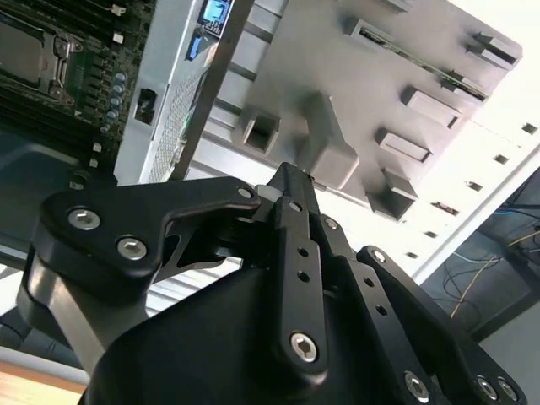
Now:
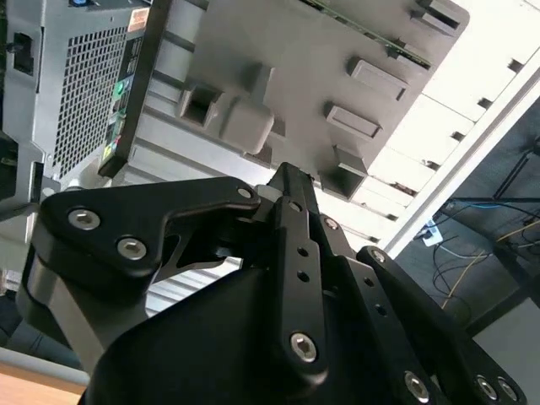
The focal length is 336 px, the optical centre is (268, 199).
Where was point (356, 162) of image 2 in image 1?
[405, 185]
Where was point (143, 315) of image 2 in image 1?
on the gripper
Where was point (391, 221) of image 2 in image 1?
[430, 238]
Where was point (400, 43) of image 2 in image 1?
[456, 76]
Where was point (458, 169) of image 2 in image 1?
[500, 190]
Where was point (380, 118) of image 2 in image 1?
[430, 144]
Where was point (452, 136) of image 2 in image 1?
[495, 158]
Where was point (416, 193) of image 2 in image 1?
[457, 212]
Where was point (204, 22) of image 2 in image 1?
[268, 53]
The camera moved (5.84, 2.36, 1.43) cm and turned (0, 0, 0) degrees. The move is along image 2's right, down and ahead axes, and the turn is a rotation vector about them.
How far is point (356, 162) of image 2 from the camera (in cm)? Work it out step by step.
Same point in image 1: (405, 185)
Lens distortion: small
Corrected for the turn = (405, 185) rotated by (0, 0, 0) degrees = (405, 185)
Shift in x = 405 - 356 = 49 px
Pixels from centre = 405 - 268 = 137 px
Depth = (focal length * move right - pixels from centre * move ahead) / shift = (336 * 5.84 - 137 * 1.43) / 49 = (1962.24 - 195.91) / 49 = 1766.33 / 49 = 36.0 cm
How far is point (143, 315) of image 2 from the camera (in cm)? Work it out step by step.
Same point in image 1: it moves with the camera, so can't triangulate
Estimated depth: about 7.3 cm
